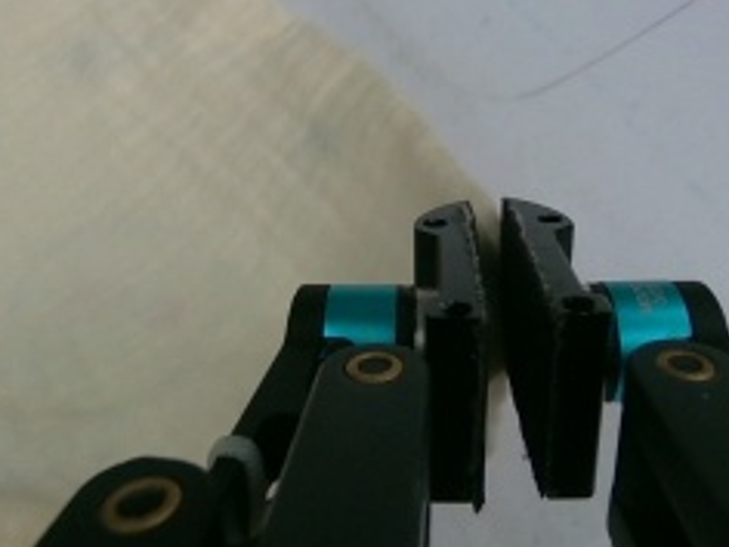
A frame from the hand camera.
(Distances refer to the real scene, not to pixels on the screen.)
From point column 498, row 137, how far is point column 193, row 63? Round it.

3 inches.

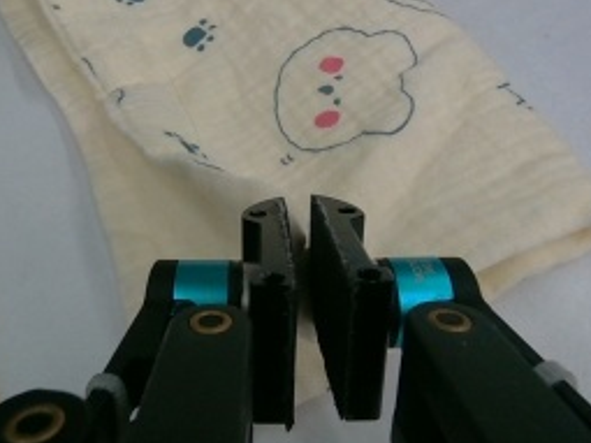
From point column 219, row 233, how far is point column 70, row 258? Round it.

2 inches.

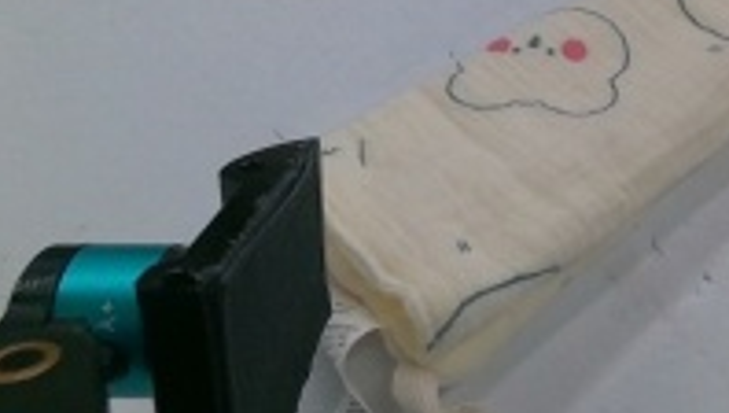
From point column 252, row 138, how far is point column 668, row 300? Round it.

5 inches.

